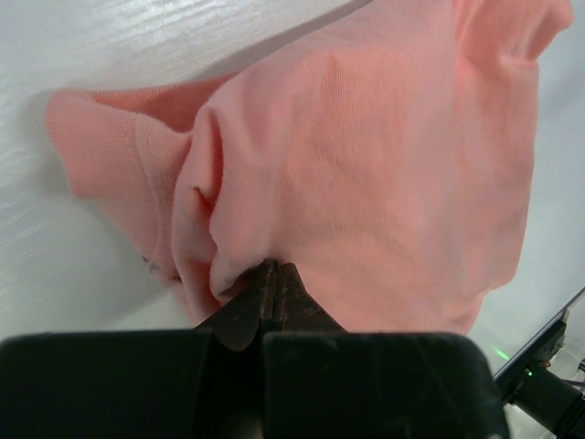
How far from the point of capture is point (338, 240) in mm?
138

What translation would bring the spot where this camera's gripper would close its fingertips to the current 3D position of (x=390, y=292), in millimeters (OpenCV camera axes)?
(50, 15, 16)

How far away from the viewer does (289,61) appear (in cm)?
10.0

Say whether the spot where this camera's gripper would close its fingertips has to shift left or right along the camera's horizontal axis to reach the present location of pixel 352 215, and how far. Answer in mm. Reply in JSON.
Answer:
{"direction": "right", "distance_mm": 27}

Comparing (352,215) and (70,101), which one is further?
(352,215)

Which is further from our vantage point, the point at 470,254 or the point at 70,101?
the point at 470,254

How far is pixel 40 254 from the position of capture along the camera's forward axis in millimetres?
110

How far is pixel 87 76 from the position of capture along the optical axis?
0.098 m

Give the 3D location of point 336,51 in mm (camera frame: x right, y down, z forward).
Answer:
(12, -51, 105)

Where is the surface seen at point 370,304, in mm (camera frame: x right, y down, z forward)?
(35, 37, 166)

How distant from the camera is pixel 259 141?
94mm

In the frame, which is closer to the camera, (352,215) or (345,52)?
(345,52)

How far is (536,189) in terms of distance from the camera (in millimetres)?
282

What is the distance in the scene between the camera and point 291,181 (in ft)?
0.388

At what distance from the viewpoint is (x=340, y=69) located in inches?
4.19

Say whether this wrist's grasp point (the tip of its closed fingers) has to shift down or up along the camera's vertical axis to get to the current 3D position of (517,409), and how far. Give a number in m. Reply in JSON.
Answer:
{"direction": "down", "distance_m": 0.272}

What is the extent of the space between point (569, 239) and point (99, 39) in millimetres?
453

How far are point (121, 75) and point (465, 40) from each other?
0.135 m

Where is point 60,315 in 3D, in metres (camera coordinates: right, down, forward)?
(-0.080, 0.031, 0.121)

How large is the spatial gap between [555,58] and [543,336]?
15.50 inches

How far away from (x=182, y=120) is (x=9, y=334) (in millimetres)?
89

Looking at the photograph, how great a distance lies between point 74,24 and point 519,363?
0.549m

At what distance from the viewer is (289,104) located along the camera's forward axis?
98mm

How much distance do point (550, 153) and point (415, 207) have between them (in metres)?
0.196

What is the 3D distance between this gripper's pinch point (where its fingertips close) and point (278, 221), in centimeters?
3.1

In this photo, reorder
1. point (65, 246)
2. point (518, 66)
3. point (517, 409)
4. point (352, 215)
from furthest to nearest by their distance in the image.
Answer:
1. point (517, 409)
2. point (518, 66)
3. point (352, 215)
4. point (65, 246)

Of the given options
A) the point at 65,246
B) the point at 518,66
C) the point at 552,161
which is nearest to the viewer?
the point at 65,246
